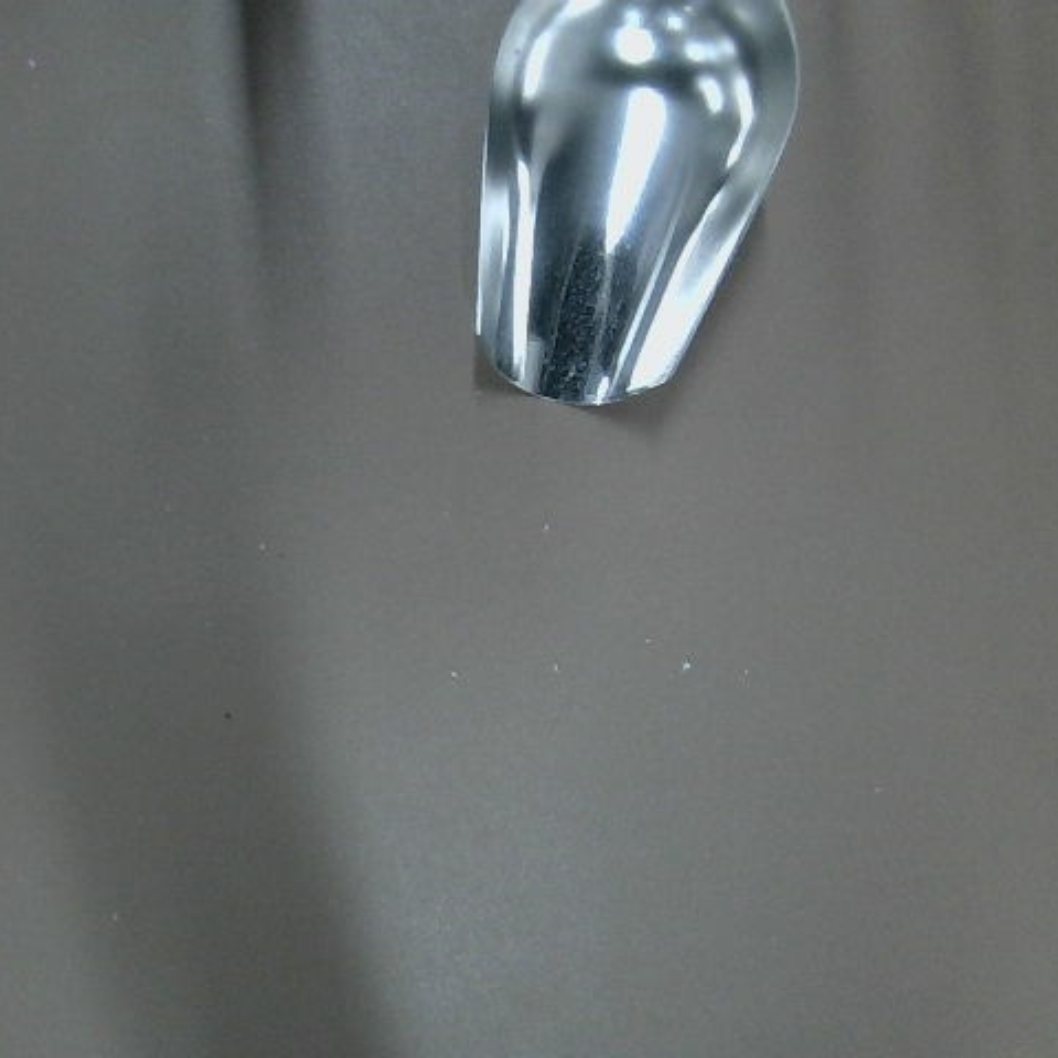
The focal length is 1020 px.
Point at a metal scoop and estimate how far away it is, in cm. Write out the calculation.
Position in the image: (642, 120)
Endpoints: (484, 195), (757, 205)
Size in the image = sqrt((757 - 484)^2 + (205 - 195)^2) = 273 px
Physical size ≈ 9.0 cm
Depth = focal length * physical size / size in the image = 1020 * 9.0 / 273 = 33.6 cm
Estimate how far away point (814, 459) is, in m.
0.36
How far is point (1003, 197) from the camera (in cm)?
35.7
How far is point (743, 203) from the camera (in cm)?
33.6
